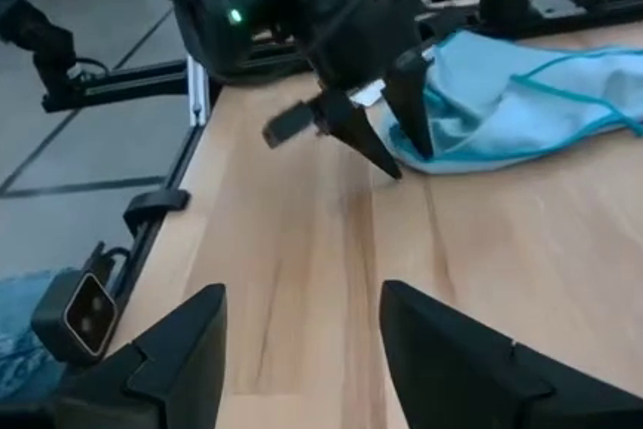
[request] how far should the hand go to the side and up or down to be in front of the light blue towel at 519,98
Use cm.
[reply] 22.3 cm right, 0.7 cm up
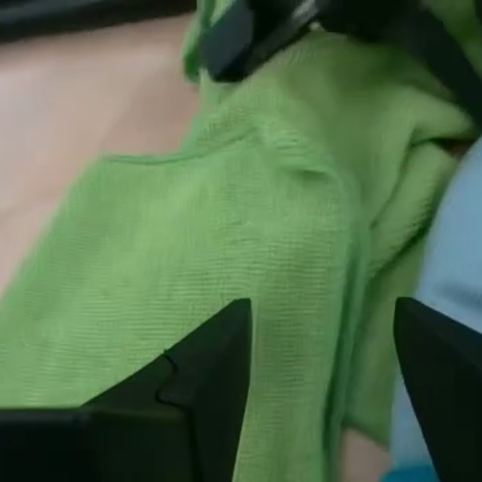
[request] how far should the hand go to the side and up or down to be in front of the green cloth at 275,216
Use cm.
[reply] 1.3 cm left, 1.9 cm up
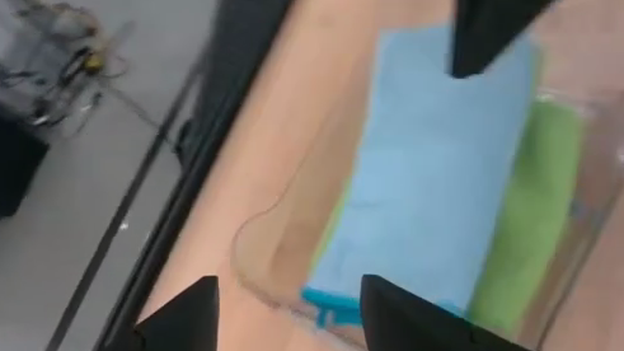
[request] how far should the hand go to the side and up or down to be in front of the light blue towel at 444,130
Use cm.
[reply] 11.0 cm right, 2.3 cm up
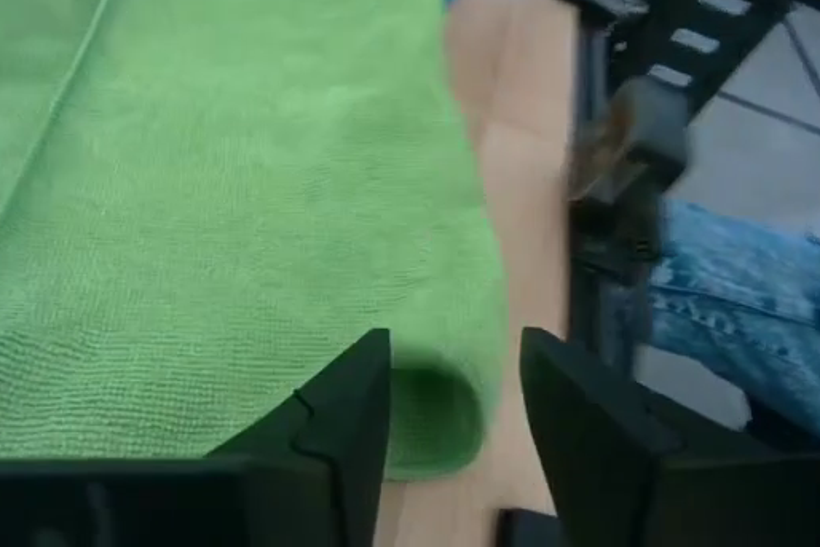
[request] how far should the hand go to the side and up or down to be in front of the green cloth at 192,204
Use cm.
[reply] 8.9 cm left, 1.3 cm up
